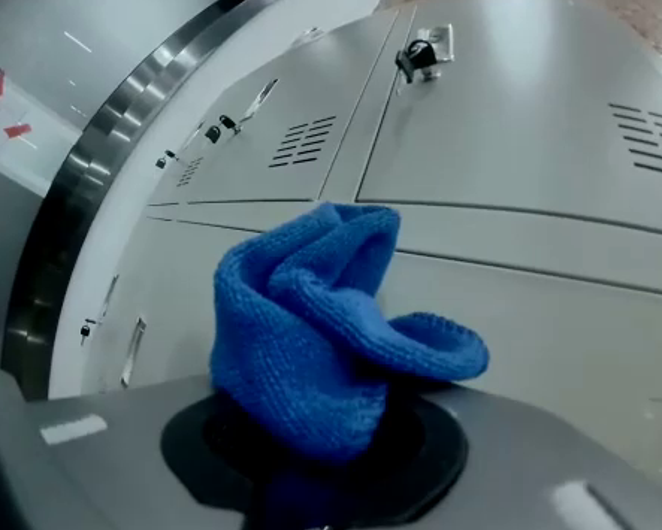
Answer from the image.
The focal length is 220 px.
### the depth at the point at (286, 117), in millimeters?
248 mm or so.

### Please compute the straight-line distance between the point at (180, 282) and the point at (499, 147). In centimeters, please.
Estimated: 31.2 cm.

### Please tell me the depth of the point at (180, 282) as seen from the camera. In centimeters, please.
It's roughly 22.7 cm from the lens.

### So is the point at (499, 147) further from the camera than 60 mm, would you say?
yep

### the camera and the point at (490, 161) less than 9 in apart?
yep

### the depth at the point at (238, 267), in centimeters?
6.9 cm or so.

